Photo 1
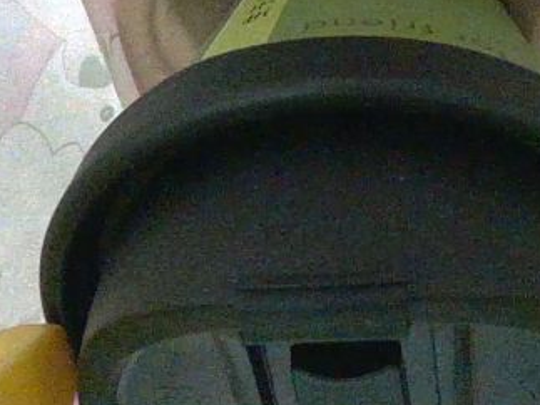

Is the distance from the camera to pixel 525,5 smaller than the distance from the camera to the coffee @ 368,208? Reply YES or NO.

NO

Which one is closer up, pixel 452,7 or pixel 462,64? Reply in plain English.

Pixel 462,64, by the look of it.

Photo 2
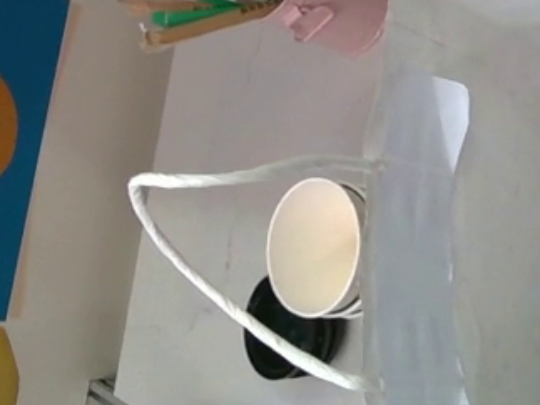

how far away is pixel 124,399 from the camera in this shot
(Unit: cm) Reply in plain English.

Maybe 86.3 cm.

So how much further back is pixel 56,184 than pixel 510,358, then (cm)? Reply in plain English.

Around 60.6 cm deeper.

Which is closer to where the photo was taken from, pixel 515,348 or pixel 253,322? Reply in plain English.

Should be pixel 253,322.

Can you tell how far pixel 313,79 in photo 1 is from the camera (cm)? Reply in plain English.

Roughly 7.2 cm.

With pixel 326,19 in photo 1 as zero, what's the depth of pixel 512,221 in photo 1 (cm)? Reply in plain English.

Close to -2.4 cm.

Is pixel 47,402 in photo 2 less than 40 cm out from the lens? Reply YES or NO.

NO

